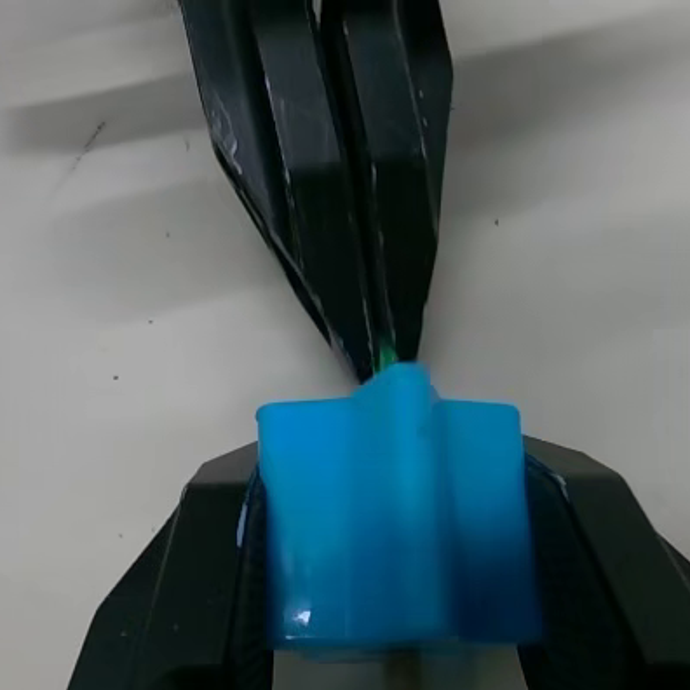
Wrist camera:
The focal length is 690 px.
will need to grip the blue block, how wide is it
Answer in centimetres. 2.9 cm.
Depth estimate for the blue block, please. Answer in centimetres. 7.2 cm.
